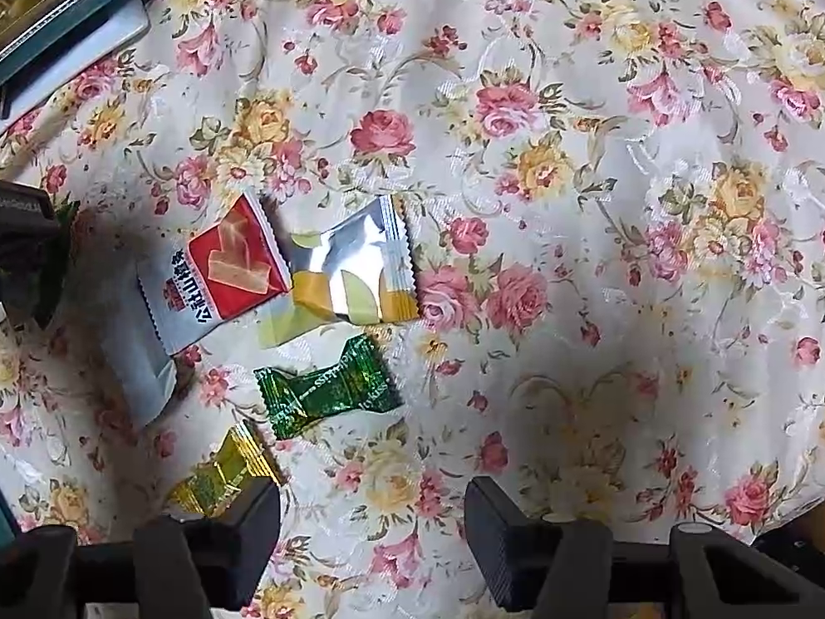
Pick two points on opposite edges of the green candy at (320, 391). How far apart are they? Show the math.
Physical size: about 5.7 cm
Edge pixels: (266, 411), (387, 368)
Size in the image = sqrt((387 - 266)^2 + (411 - 368)^2) = 128 px
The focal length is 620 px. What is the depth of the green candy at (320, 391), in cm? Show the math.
Depth = focal length * physical size / size in the image = 620 * 5.7 / 128 = 27.6 cm
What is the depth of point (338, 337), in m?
0.268
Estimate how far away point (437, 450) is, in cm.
25.8
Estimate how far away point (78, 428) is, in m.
0.297
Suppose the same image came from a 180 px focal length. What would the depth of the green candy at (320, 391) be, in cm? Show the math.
Depth = focal length * physical size / size in the image = 180 * 5.7 / 128 = 8.0 cm
